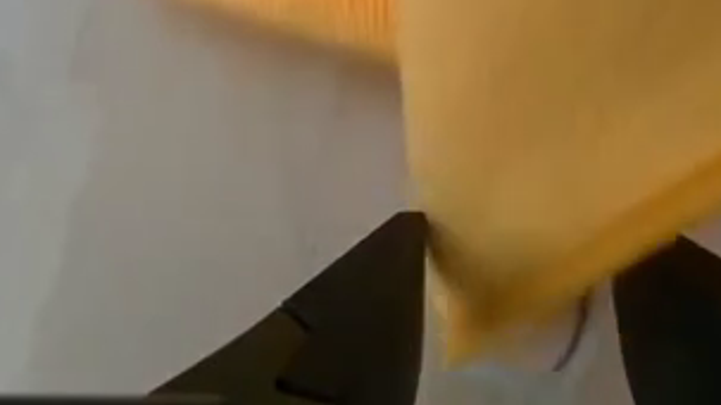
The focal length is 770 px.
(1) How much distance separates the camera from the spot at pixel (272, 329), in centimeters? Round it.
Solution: Approximately 7 centimeters.
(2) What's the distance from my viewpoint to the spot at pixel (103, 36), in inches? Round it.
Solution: Approximately 6 inches.
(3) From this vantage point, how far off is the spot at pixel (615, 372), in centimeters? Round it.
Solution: Approximately 13 centimeters.
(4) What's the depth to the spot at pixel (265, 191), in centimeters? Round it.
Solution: Approximately 15 centimeters.
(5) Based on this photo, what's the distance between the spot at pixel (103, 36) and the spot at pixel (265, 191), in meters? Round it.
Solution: Approximately 0.05 meters.
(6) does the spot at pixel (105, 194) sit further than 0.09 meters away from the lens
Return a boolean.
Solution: True
